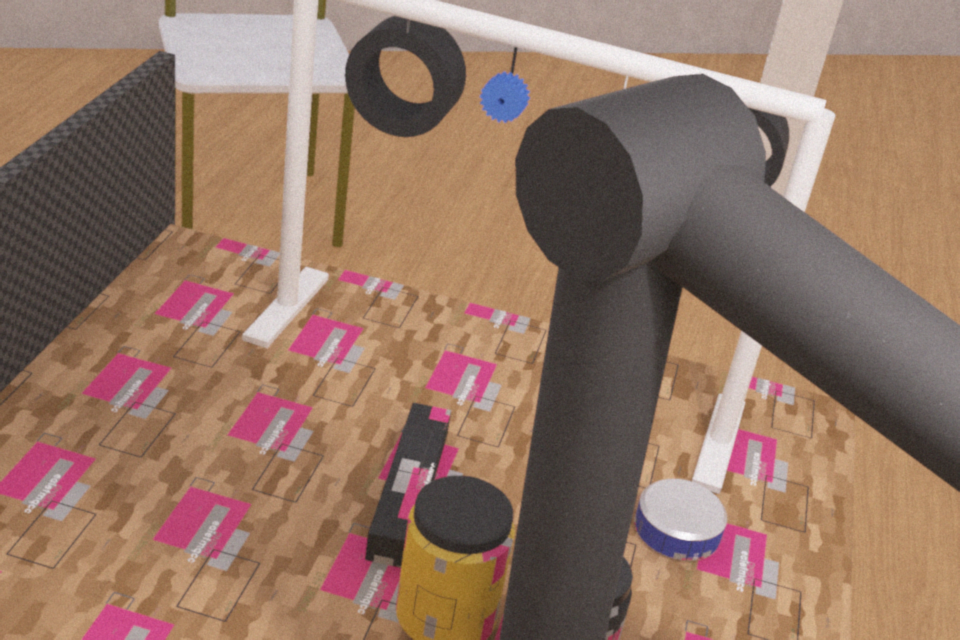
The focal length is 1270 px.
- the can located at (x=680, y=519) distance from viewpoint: 1.2 metres
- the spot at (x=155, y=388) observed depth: 1.3 metres
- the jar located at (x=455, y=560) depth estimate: 1.0 metres
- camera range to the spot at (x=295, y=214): 1.4 metres
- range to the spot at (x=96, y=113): 1.3 metres
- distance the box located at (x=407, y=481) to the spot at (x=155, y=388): 0.3 metres
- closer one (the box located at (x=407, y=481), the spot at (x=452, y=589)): the spot at (x=452, y=589)
